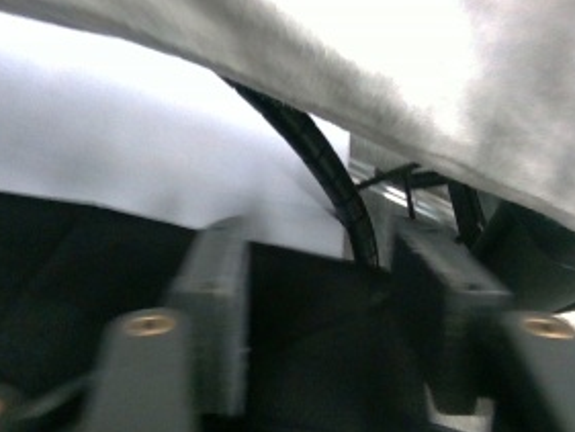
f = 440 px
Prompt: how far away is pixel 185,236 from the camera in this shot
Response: 141 millimetres.

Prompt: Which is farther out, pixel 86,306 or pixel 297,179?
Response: Pixel 297,179.

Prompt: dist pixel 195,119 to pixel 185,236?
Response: 57 millimetres.

